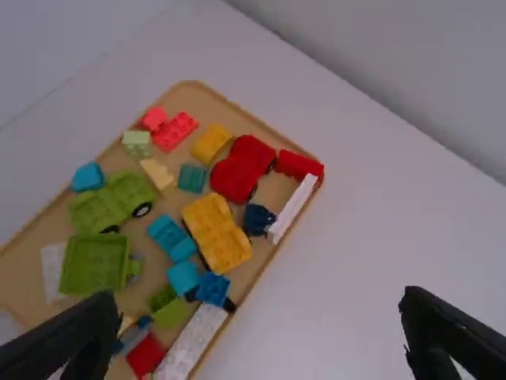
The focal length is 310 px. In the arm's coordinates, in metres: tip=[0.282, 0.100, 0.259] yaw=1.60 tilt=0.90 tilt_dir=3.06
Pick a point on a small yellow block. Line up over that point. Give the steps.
Small yellow block: at (210, 142)
Where the gripper would land: (229, 328)
Gap right in the image ≈ -0.034 m
Gap up in the image ≈ 0.235 m
Image right, in the arm's axes = (cos(yaw), sin(yaw)) = (cos(1.60), sin(1.60)) = (-0.029, 1.000)
Image up, in the arm's axes = (-sin(yaw), cos(yaw)) = (-1.000, -0.029)
Move = gap right · image right + gap up · image up = -0.034 · (-0.029, 1.000) + 0.235 · (-1.000, -0.029) = (-0.234, -0.041) m
Goal = tip + move = (0.282, 0.100) + (-0.234, -0.041) = (0.048, 0.059) m
Length of the move = √((-0.234)² + (-0.041)²) = 0.238 m
Already lined up (within 0.02 m)? 0.238 ≥ 0.02, so no
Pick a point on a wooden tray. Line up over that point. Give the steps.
Wooden tray: at (272, 191)
Where the gripper would land: (229, 328)
Gap right in the image ≈ 0.053 m
Gap up in the image ≈ 0.175 m
Image right, in the arm's axes = (cos(yaw), sin(yaw)) = (cos(1.60), sin(1.60)) = (-0.029, 1.000)
Image up, in the arm's axes = (-sin(yaw), cos(yaw)) = (-1.000, -0.029)
Move = gap right · image right + gap up · image up = 0.053 · (-0.029, 1.000) + 0.175 · (-1.000, -0.029) = (-0.177, 0.048) m
Goal = tip + move = (0.282, 0.100) + (-0.177, 0.048) = (0.105, 0.148) m
Length of the move = √((-0.177)² + 0.048²) = 0.183 m
Already lined up (within 0.02 m)? 0.183 ≥ 0.02, so no
